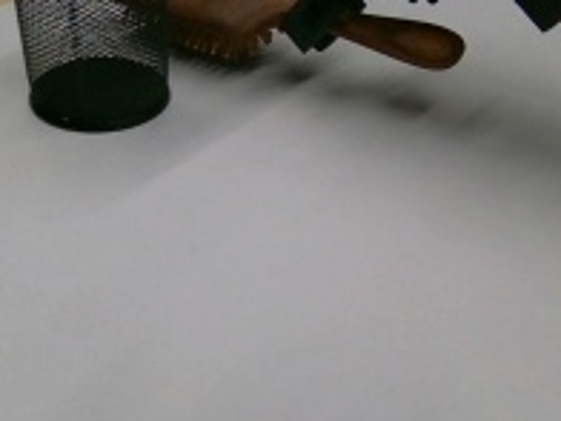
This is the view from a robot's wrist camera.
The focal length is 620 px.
I want to know how far pixel (445, 170) is from the camera. No need to be exact. -> 35 cm
Pixel (333, 93) or pixel (462, 299): which one is nearer the camera? -> Pixel (462, 299)
Depth check: is pixel (313, 262) in front of pixel (542, 136) from the camera's point of view? -> Yep
please estimate depth for pixel (279, 153)
No need to be exact. -> 34 cm
How far does the camera sit from pixel (18, 98)? No need to be exact. -> 37 cm
